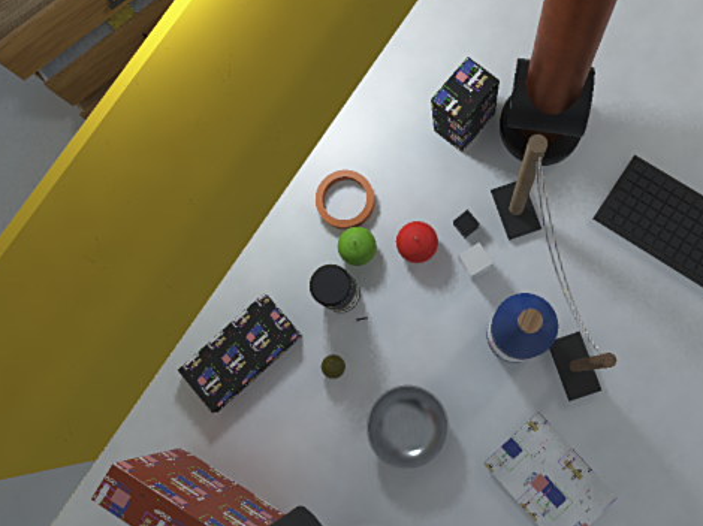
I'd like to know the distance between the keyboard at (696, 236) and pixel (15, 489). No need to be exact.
1.7 m.

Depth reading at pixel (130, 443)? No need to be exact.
1.4 m.

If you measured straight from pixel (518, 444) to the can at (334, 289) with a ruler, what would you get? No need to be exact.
0.4 m.

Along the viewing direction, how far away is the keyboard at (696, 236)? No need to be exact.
1.3 m.

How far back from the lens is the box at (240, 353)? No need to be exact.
1.3 m.

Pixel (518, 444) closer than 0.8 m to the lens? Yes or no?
No.

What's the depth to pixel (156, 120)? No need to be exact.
1.3 m.

